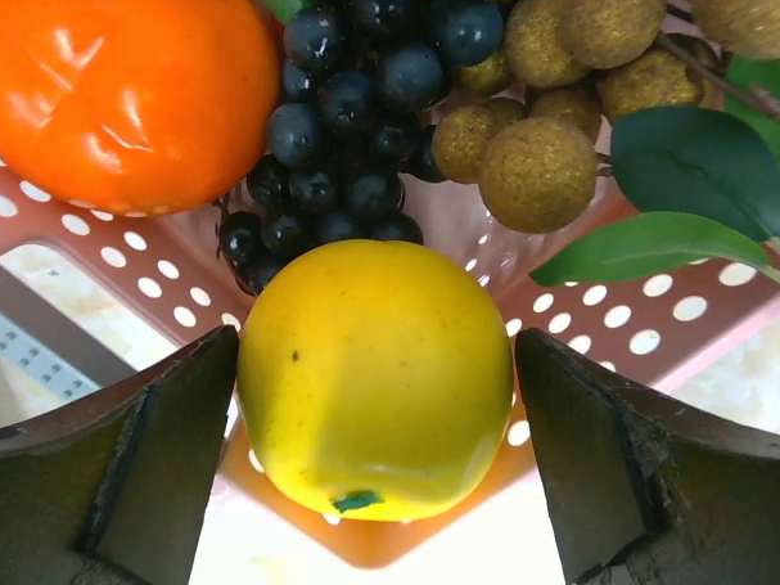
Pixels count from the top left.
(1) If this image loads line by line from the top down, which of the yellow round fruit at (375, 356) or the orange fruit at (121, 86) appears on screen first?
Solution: the orange fruit
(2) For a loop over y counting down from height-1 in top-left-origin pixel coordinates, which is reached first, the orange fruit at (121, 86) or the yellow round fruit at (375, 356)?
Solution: the yellow round fruit
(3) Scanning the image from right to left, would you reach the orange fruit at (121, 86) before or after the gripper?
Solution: after
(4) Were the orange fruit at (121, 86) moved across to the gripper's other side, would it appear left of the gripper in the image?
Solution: no
